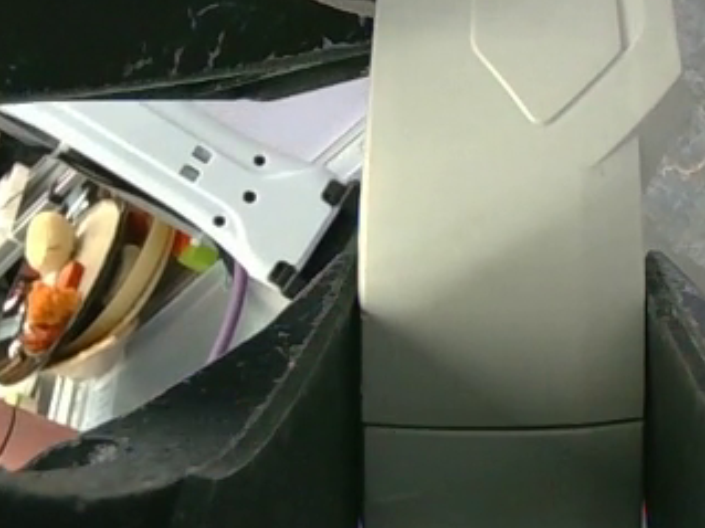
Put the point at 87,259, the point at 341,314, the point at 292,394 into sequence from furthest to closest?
the point at 87,259, the point at 341,314, the point at 292,394

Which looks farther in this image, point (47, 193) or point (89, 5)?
point (47, 193)

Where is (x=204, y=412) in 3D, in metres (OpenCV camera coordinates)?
(-0.013, 0.013, 0.090)

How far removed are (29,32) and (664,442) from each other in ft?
0.320

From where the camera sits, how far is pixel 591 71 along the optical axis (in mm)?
123

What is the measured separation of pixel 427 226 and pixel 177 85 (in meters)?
0.062

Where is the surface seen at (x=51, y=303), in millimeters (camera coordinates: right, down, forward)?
(-258, 32, 900)

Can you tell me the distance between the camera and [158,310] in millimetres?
958

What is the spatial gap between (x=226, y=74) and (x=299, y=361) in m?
0.067

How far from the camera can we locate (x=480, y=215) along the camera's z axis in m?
0.121

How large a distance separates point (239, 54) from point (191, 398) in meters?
0.076

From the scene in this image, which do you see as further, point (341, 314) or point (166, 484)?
point (341, 314)

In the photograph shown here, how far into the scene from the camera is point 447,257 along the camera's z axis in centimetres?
12.1

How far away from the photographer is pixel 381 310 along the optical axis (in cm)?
12.3

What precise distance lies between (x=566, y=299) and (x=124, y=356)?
2.898 ft

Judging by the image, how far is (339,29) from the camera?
163mm

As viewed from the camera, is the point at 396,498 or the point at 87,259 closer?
the point at 396,498

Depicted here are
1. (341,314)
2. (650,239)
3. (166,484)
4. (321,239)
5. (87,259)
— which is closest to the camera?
(166,484)

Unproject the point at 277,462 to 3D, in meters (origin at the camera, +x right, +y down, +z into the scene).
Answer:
(-0.006, 0.017, 0.089)

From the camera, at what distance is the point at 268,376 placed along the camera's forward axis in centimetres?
9.9

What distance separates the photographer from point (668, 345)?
10.9 cm

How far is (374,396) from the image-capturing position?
0.124 m

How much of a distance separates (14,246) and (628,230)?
1.339 metres
